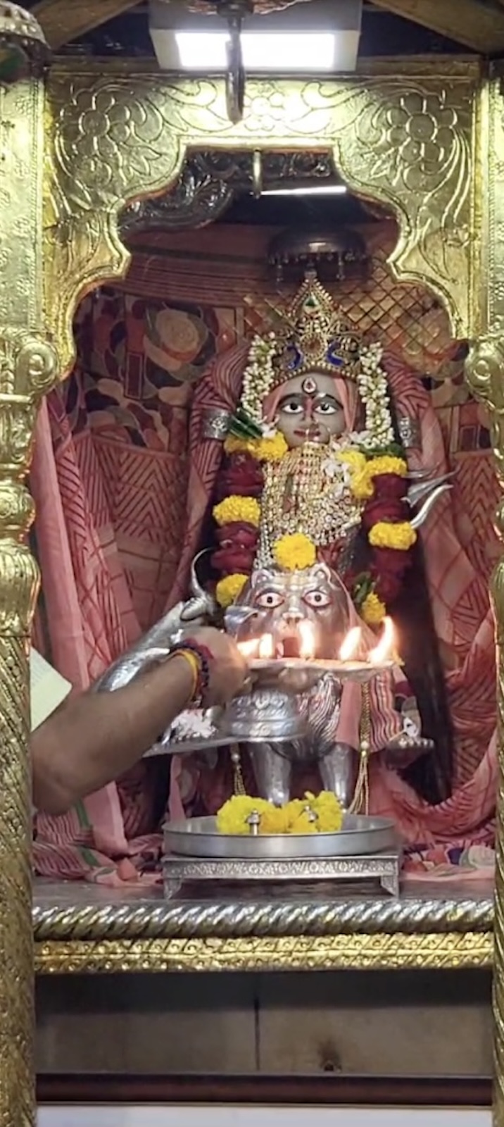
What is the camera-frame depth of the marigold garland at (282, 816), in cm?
307.0
